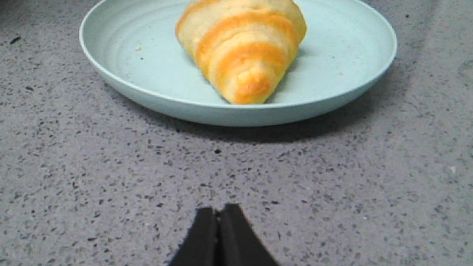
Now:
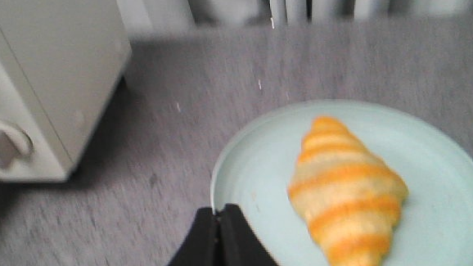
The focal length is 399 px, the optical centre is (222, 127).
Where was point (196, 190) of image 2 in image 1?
[69, 47]
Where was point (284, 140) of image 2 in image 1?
[179, 9]
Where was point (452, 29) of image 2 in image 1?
out of view
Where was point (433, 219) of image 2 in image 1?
[331, 61]
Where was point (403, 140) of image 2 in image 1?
[304, 6]
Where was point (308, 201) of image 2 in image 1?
[196, 24]
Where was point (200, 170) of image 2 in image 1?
[77, 33]
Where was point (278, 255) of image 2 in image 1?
[160, 90]
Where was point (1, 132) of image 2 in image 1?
out of view
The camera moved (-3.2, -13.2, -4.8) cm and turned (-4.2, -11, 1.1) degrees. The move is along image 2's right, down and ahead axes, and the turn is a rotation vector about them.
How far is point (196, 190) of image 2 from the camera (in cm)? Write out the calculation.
In image 1: (69, 47)
Lens distortion: small
With the camera's turn undone = (69, 47) rotated by (4.2, 11, -1.1) degrees = (148, 23)
Shift in y = 23 - 190 = -167 px
Pixels from centre = 23 - 127 = -104 px
Depth = (focal length * move down - pixels from centre * move ahead) / shift = (399 * (-13.2) - (-104) * (-4.8)) / (-167) = (-5266.8 - 499.2) / (-167) = -5766 / (-167) = 34.5 cm
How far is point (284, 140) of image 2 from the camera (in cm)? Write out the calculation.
In image 1: (179, 9)
Lens distortion: small
With the camera's turn undone = (179, 9) rotated by (4.2, 11, -1.1) degrees = (253, -23)
Shift in y = -23 - 140 = -163 px
Pixels from centre = -23 - 127 = -150 px
Depth = (focal length * move down - pixels from centre * move ahead) / shift = (399 * (-13.2) - (-150) * (-4.8)) / (-163) = (-5266.8 - 720) / (-163) = -5986.8 / (-163) = 36.7 cm
